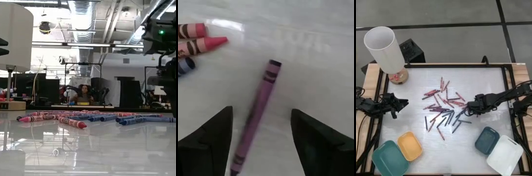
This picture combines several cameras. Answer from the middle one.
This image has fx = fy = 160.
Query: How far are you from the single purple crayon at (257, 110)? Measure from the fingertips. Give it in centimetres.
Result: Measured at the fingertips, my distance to the single purple crayon at (257, 110) is 0.9 cm.
